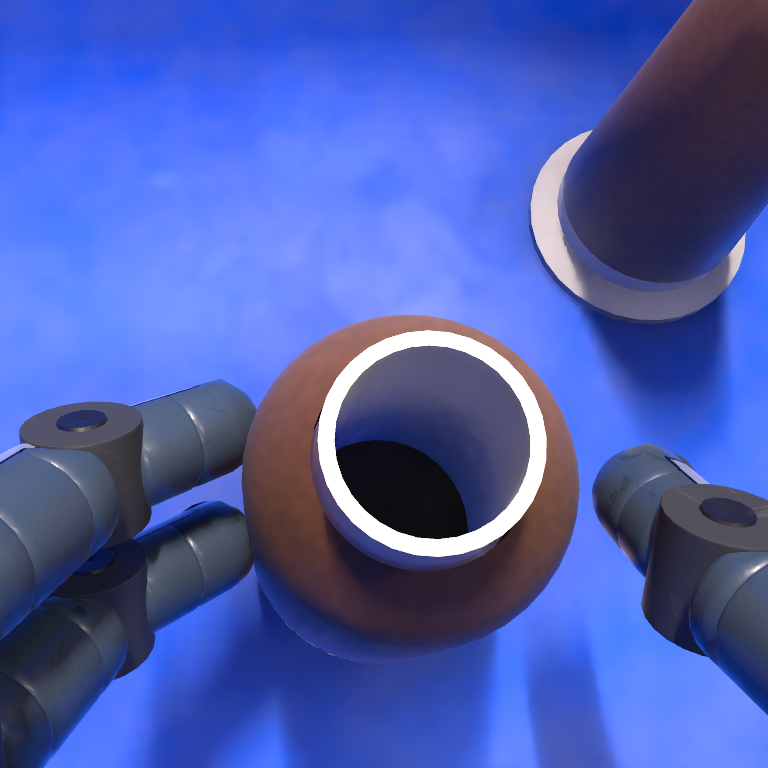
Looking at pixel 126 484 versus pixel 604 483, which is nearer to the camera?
pixel 126 484

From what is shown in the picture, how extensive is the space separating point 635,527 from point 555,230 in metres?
0.122

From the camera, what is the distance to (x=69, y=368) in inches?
7.88

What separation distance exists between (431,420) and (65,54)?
18.0 cm

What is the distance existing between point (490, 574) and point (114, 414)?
0.057m

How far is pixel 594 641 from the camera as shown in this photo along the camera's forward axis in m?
0.187

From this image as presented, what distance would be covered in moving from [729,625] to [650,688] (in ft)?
0.351

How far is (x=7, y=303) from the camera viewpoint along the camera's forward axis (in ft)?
0.671

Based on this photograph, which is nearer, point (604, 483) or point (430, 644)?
point (430, 644)

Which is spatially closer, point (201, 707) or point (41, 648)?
point (41, 648)

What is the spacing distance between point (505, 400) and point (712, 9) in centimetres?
10.2

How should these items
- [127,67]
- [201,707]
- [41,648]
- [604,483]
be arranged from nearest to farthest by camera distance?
[41,648], [604,483], [201,707], [127,67]

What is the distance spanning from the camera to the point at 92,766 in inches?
6.81

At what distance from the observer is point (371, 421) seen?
0.501ft

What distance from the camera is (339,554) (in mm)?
87

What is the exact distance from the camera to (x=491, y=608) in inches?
3.57

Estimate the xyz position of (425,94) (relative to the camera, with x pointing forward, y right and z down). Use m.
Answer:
(0.231, 0.013, -0.093)

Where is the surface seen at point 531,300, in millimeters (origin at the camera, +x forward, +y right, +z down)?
(213, 43, -25)

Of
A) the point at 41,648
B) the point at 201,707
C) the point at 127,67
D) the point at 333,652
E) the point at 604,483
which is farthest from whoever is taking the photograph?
the point at 127,67

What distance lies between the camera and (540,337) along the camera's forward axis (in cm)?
21.0

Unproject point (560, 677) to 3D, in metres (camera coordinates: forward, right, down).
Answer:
(0.184, 0.045, 0.075)

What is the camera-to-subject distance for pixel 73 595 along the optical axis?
0.102 meters
